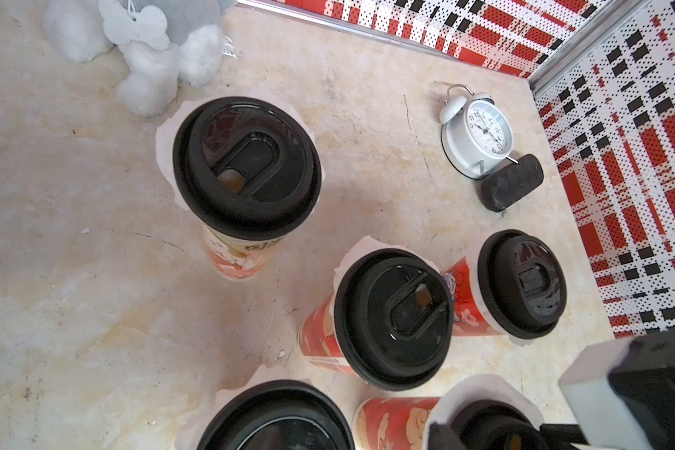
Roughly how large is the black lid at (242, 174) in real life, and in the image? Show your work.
Actual span ≈ 8.2 cm
Endpoints: (215, 229), (276, 106)
Span in pixels = √((276 - 215)² + (229 - 106)²) = 137 px
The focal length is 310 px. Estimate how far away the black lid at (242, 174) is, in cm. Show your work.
Distance from the camera = focal length · actual span / span in pixels = 310 · 8.2 / 137 = 18.6 cm
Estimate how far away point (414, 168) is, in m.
0.49
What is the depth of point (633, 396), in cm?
10.5
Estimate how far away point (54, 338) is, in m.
0.27
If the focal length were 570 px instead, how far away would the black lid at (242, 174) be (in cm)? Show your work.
Distance from the camera = focal length · actual span / span in pixels = 570 · 8.2 / 137 = 34.1 cm
